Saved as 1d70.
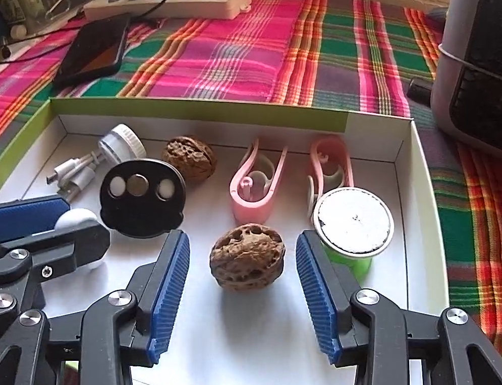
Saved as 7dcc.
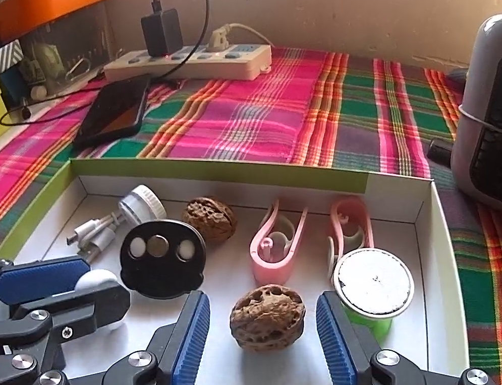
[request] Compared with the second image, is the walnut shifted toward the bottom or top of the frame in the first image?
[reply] Top
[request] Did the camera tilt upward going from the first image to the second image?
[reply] Yes
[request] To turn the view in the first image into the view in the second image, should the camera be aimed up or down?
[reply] Up
